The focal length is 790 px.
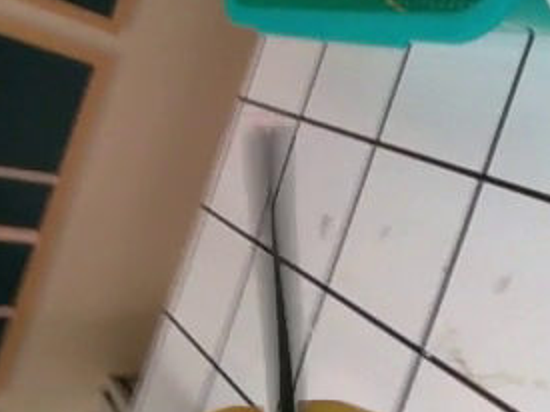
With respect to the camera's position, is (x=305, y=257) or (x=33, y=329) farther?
(x=33, y=329)

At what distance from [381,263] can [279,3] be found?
173 mm

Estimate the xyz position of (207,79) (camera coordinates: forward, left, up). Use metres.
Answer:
(0.742, 0.064, 0.121)

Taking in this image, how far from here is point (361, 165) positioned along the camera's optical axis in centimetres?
51.8

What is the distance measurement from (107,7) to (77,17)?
0.092ft

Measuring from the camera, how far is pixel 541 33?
41.1 cm

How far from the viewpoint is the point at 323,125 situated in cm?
56.9

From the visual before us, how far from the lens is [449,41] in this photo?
31.7cm

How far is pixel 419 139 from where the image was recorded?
0.476 metres

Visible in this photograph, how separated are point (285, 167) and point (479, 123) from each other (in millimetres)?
193

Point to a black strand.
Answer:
(281, 325)

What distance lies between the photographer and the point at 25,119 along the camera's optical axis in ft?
2.224

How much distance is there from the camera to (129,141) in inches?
28.49

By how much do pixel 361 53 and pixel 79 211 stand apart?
0.315 meters

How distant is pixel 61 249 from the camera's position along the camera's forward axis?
72.2 cm

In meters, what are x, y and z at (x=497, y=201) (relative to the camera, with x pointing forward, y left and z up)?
(0.413, -0.115, 0.003)

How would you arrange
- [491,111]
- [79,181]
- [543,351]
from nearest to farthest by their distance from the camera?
[543,351], [491,111], [79,181]

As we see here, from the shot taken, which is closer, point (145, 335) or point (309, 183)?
point (309, 183)
